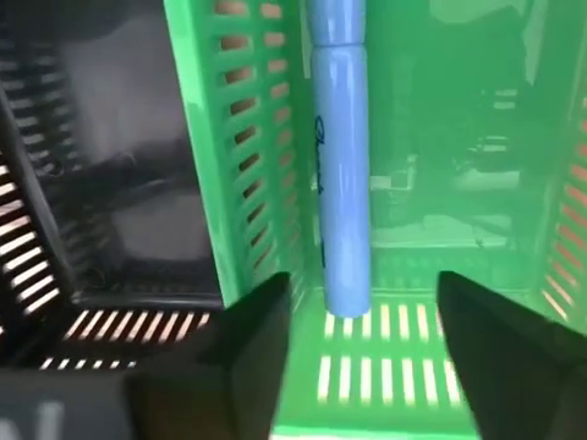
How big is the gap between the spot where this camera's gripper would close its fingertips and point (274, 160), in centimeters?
4.6

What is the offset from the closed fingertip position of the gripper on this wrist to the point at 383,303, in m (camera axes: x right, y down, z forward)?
(0.015, 0.014, 0.049)

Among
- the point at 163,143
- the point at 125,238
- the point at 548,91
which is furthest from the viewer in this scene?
the point at 125,238

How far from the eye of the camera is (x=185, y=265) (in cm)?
16.8

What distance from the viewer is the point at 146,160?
150 mm

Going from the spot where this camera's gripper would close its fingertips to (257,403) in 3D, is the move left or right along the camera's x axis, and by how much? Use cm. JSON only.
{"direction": "left", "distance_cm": 2.8}

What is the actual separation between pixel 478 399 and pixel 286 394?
0.067 meters

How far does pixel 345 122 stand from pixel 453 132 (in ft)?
0.128

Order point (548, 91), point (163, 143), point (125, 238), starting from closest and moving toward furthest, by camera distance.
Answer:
point (548, 91) → point (163, 143) → point (125, 238)

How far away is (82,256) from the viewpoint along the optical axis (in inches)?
6.90

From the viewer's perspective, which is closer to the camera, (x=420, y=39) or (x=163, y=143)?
(x=420, y=39)

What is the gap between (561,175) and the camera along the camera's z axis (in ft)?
0.408

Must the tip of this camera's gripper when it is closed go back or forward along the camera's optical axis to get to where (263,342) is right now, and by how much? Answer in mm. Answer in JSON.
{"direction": "back", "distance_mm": 32}

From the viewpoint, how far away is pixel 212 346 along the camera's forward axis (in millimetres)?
66

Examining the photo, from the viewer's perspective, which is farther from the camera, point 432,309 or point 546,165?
point 432,309

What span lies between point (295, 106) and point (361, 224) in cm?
4.4

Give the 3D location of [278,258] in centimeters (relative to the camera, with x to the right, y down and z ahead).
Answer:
(-0.4, 1.2, 12.4)

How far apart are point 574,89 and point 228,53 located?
10.3 centimetres

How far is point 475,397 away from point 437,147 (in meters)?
0.080

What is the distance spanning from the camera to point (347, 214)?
12.7 centimetres

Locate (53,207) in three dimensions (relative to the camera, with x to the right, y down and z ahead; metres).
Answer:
(-0.095, -0.005, 0.166)

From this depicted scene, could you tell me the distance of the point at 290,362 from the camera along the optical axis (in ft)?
0.455

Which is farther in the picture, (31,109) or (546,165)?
(31,109)

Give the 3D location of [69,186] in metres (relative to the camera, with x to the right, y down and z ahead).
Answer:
(-0.086, -0.013, 0.161)

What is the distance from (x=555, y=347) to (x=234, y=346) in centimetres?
5.2

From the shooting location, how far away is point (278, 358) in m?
0.089

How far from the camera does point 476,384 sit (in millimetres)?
81
